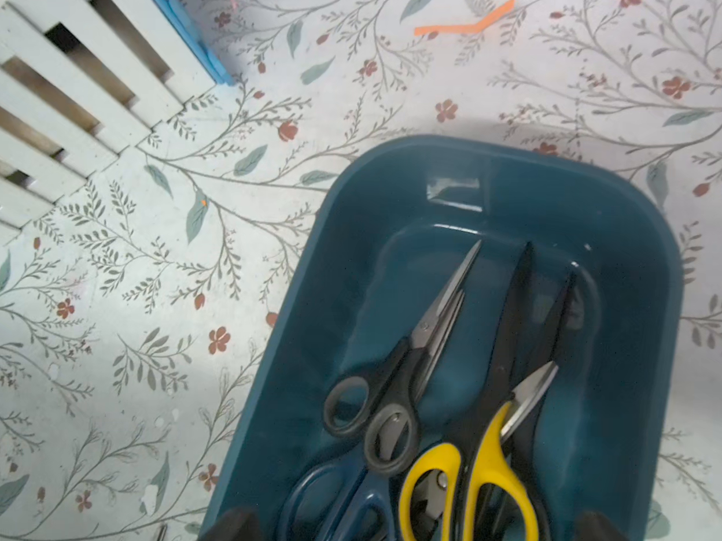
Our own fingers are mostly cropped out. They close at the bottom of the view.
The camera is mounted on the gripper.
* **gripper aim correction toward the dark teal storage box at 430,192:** 0.9 centimeters to the right, 4.5 centimeters up
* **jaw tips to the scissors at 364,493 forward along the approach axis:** 8.3 centimeters
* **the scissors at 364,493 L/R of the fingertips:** Left
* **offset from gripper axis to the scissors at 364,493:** 2.6 centimeters to the left, 8.4 centimeters down
